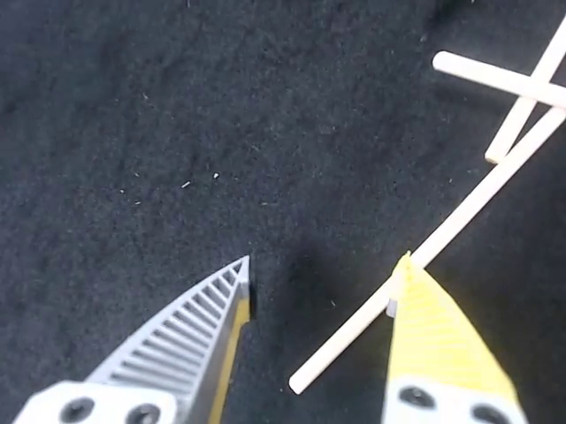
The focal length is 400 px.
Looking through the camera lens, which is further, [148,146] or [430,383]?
[148,146]

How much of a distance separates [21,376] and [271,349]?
96 mm

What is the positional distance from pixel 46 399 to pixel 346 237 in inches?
3.84

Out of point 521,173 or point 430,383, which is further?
point 521,173

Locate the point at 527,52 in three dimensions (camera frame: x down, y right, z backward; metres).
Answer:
(-0.053, 0.088, -0.139)

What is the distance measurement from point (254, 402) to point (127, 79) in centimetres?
12.9

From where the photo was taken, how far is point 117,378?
0.266 feet

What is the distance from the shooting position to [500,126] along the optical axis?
0.136m

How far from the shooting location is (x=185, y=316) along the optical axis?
0.328 feet

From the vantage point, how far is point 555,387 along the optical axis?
12.5cm

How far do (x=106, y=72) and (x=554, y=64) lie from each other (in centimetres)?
16.2

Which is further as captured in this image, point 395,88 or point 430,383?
point 395,88

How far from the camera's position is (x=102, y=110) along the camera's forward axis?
6.23 inches

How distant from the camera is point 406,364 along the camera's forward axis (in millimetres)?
86

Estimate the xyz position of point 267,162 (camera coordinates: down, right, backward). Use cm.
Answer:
(-1.6, -0.2, -14.7)

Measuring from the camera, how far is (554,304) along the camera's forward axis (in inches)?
5.04

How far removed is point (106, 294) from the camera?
150 millimetres

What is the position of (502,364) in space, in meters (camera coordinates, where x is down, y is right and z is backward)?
(0.050, 0.073, -0.128)

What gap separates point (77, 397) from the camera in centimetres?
7.2

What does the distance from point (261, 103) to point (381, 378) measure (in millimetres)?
104

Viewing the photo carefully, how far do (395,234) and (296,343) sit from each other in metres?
0.050
